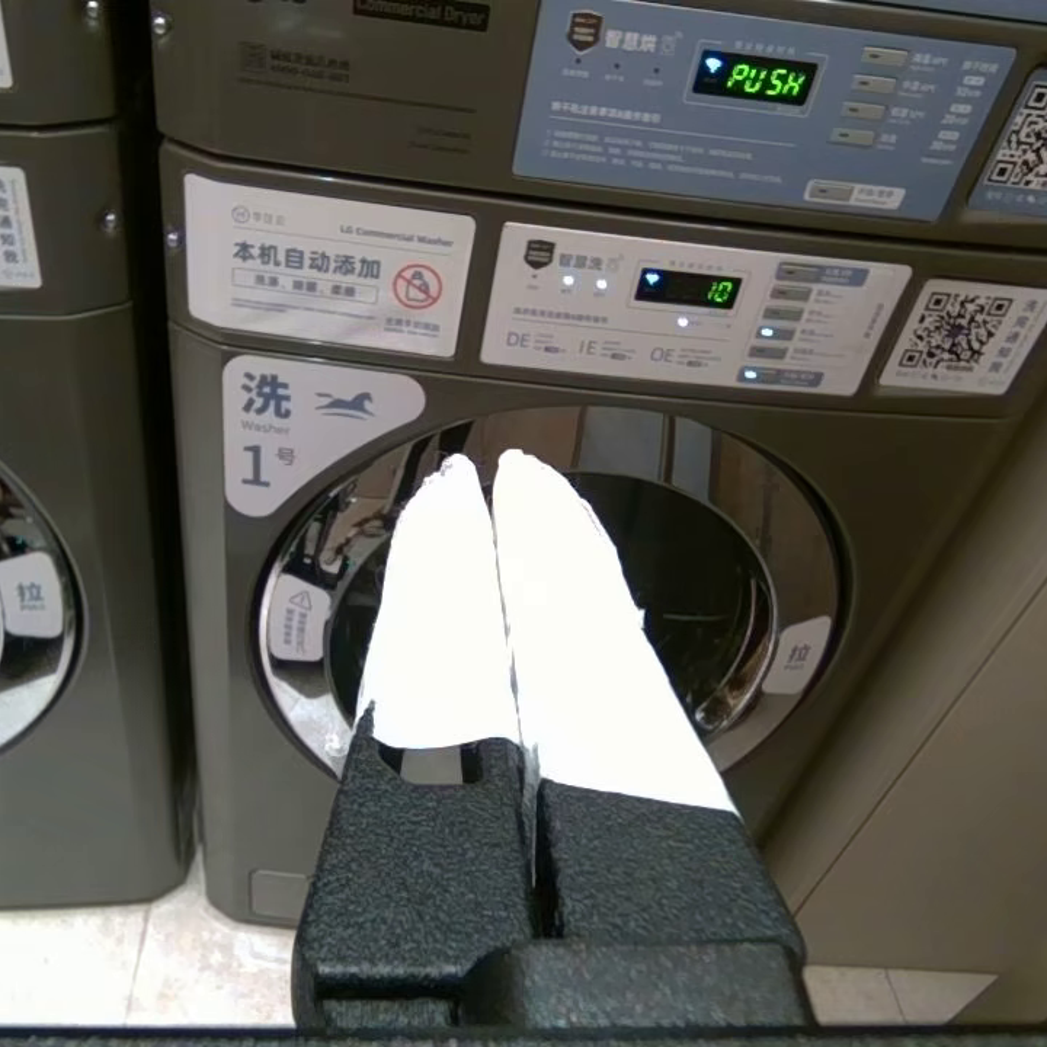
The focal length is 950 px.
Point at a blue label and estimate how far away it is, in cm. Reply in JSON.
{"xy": [688, 103], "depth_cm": 55.6}
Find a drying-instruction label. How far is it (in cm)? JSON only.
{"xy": [313, 266], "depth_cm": 63.3}
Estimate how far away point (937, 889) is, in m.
1.16
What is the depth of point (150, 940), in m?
1.20
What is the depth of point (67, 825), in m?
1.09
